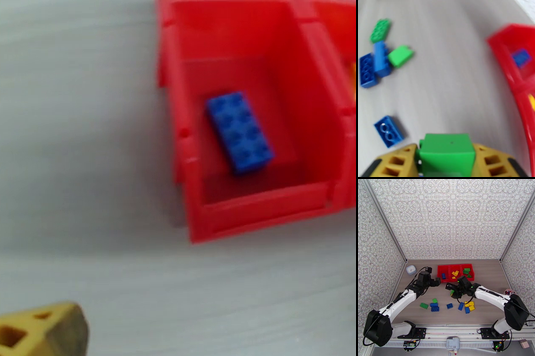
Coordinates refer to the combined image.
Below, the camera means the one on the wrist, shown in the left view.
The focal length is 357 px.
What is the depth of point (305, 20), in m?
0.272
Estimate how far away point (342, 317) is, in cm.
25.6
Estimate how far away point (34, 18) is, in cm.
31.4
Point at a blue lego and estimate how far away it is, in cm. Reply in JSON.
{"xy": [240, 132], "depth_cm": 28.1}
